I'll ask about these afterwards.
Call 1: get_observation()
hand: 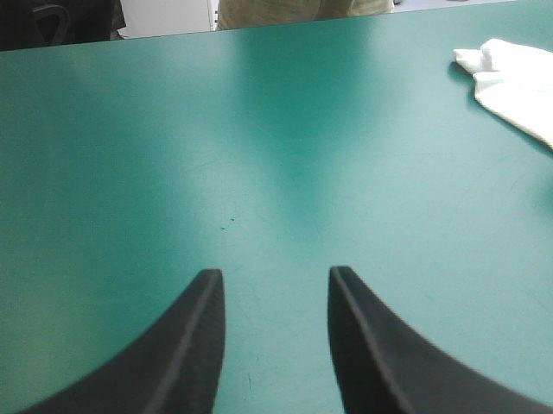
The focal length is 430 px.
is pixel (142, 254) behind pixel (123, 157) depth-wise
no
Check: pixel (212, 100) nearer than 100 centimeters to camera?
yes
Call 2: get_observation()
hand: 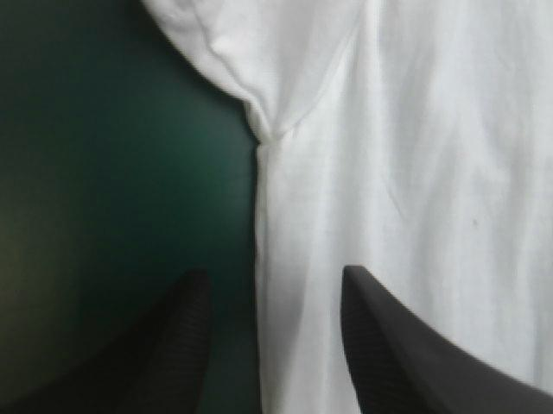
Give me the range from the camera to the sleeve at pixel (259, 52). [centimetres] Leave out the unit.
14.5
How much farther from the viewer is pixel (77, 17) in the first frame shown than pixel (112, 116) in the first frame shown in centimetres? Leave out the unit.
122.8
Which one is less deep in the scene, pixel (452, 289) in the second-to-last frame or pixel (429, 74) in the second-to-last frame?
pixel (452, 289) in the second-to-last frame
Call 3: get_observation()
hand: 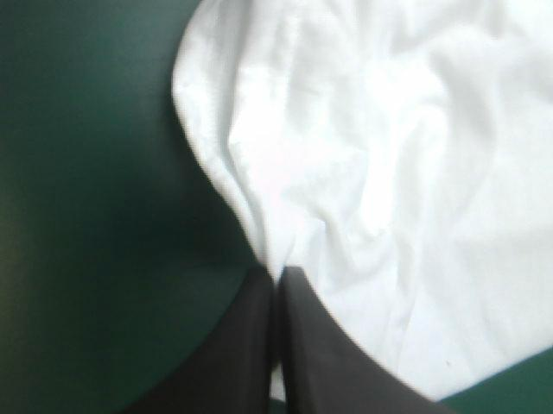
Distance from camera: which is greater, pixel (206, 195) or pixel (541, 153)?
pixel (541, 153)
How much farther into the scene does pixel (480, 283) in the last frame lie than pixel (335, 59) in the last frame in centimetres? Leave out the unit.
4.1
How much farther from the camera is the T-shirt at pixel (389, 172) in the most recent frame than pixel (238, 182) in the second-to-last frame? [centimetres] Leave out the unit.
4.0
